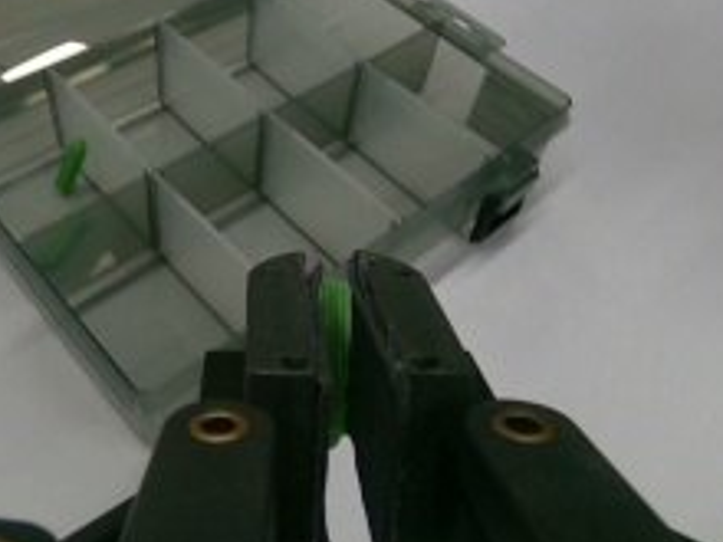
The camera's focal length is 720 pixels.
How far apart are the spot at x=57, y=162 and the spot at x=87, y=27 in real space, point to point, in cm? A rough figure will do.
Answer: 8 cm.
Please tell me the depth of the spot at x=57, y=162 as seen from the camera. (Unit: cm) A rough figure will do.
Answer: 27 cm.
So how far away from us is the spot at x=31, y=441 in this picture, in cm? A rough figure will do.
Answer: 20 cm.
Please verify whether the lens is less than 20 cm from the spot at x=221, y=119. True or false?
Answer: False.
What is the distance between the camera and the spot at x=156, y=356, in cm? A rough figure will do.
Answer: 23 cm.
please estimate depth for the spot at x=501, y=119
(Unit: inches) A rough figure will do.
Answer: 12 in.
